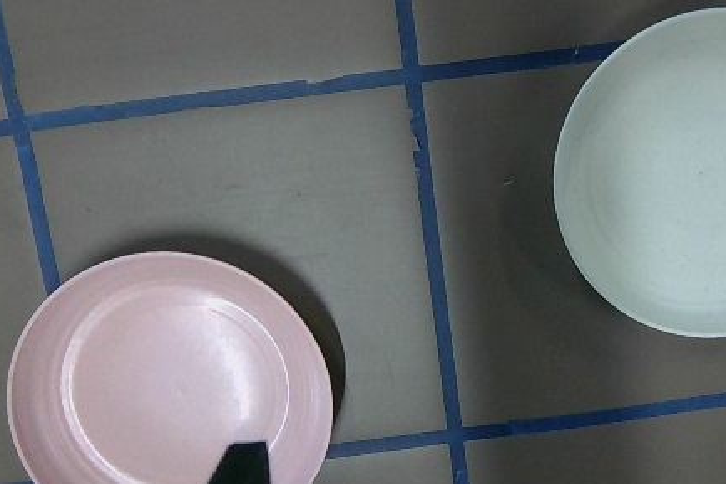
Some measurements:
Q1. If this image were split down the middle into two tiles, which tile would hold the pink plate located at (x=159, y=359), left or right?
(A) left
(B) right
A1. A

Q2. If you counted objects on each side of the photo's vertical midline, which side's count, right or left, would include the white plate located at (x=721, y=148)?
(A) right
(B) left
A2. A

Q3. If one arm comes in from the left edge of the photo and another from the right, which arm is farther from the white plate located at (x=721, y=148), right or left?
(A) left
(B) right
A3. A

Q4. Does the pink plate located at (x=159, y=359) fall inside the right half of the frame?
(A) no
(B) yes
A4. A

